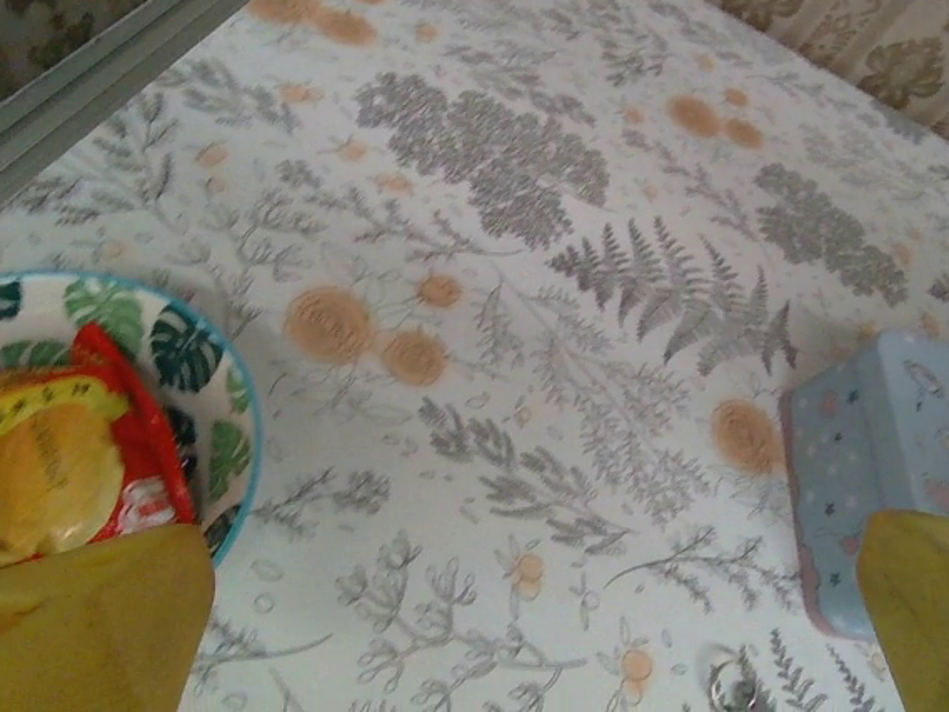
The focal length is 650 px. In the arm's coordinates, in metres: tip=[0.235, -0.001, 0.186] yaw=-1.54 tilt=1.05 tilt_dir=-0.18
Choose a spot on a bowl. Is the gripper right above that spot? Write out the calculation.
Bowl: pixel (241, 427)
Spot straight below the gripper: (364, 650)
Error right in the image ≈ -0.054 m
Error up in the image ≈ 0.060 m
Image right, in the arm's axes = (cos(yaw), sin(yaw)) = (cos(-1.54), sin(-1.54)) = (0.031, -1.000)
Image up, in the arm's axes = (-sin(yaw), cos(yaw)) = (1.000, 0.031)
Move = error right · image right + error up · image up = -0.054 · (0.031, -1.000) + 0.060 · (1.000, 0.031) = (0.058, 0.056) m
Target = tip + move = (0.235, -0.001) + (0.058, 0.056) = (0.293, 0.055) m
Distance to move = √(0.058² + 0.056²) = 0.081 m
Lined up (within 0.02 m)? 0.081 ≥ 0.02, so no
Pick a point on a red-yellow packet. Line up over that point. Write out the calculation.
Red-yellow packet: pixel (57, 444)
Spot straight below the gripper: (364, 650)
Error right in the image ≈ -0.106 m
Error up in the image ≈ 0.049 m
Image right, in the arm's axes = (cos(yaw), sin(yaw)) = (cos(-1.54), sin(-1.54)) = (0.031, -1.000)
Image up, in the arm's axes = (-sin(yaw), cos(yaw)) = (1.000, 0.031)
Move = error right · image right + error up · image up = -0.106 · (0.031, -1.000) + 0.049 · (1.000, 0.031) = (0.046, 0.108) m
Target = tip + move = (0.235, -0.001) + (0.046, 0.108) = (0.281, 0.107) m
Distance to move = √(0.046² + 0.108²) = 0.117 m
Already lined up (within 0.02 m)? 0.117 ≥ 0.02, so no
